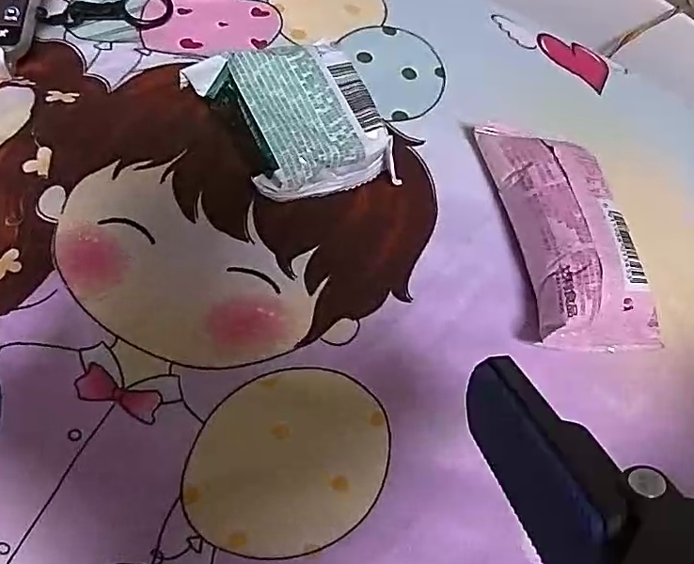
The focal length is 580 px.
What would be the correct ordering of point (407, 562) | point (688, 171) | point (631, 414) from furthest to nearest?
point (688, 171)
point (631, 414)
point (407, 562)

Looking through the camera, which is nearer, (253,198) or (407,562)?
(407,562)

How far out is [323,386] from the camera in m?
0.186

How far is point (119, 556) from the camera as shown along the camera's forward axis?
0.480 ft

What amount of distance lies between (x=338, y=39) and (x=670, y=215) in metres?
0.203

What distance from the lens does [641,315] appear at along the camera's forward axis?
0.213 metres

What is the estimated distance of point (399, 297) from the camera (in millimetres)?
209

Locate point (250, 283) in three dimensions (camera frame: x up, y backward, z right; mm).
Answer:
(-1, -190, -32)

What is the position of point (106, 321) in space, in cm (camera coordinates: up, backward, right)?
(-1.4, -16.9, -7.4)

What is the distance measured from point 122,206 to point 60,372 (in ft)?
0.201

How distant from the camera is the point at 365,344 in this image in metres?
0.197

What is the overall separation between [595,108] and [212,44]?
213mm

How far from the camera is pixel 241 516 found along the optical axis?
16.2 cm

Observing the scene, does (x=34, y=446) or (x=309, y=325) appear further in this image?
(x=309, y=325)

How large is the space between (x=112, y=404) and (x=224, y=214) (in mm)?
76

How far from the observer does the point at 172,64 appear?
0.725 ft

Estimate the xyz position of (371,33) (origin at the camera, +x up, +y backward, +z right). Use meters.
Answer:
(0.119, -0.263, 0.015)

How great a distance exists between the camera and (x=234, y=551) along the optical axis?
0.158 meters

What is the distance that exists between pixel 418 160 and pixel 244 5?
11.1 cm

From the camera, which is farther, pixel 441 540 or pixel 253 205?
pixel 253 205

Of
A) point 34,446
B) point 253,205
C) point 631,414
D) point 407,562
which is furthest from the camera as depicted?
point 631,414

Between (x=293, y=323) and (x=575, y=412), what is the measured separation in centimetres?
11.8

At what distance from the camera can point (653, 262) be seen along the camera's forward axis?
26.3 cm
